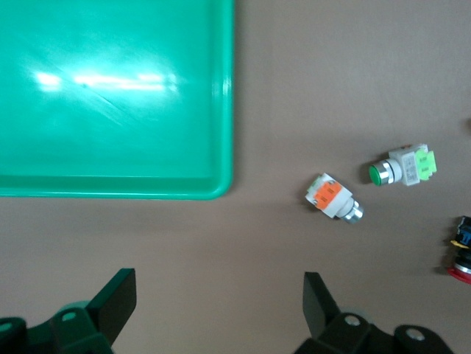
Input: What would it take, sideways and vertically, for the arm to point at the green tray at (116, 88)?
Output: 13 centimeters to the left, 15 centimeters up
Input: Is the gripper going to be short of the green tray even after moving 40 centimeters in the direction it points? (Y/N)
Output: N
